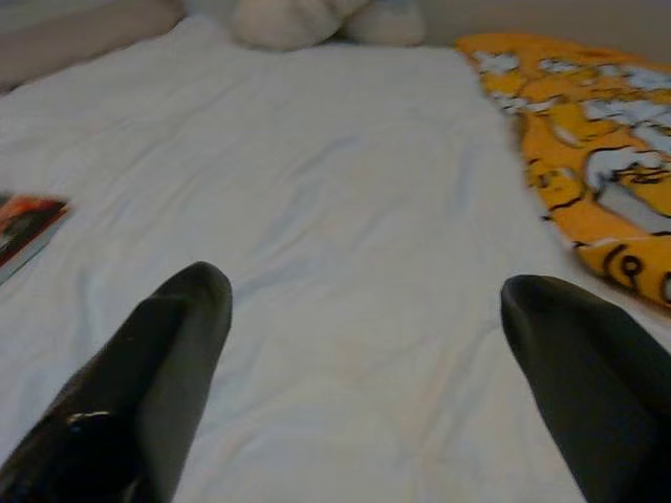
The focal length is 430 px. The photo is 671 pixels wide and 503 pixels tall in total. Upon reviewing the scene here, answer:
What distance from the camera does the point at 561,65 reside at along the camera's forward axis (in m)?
0.889

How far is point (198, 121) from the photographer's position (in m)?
0.580

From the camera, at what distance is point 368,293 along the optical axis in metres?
0.326

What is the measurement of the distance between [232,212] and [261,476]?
253mm

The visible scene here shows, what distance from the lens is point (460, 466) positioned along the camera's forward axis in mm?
226

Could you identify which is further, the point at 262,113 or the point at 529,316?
the point at 262,113

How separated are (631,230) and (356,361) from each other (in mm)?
299

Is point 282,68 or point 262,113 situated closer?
point 262,113

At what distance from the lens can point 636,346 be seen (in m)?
0.066

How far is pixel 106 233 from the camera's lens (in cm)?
37.1

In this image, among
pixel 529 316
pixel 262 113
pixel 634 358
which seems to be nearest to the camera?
pixel 634 358

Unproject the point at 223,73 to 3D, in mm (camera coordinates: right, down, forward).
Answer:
(-202, -318, 769)

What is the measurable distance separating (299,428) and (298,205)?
9.31 inches

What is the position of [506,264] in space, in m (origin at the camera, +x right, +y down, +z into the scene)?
(0.148, 0.014, 0.365)

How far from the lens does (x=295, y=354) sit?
273 mm

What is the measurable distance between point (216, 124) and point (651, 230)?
514 mm

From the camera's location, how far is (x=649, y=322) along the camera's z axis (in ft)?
1.033

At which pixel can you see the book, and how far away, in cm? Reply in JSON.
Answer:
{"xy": [26, 226], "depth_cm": 35.3}
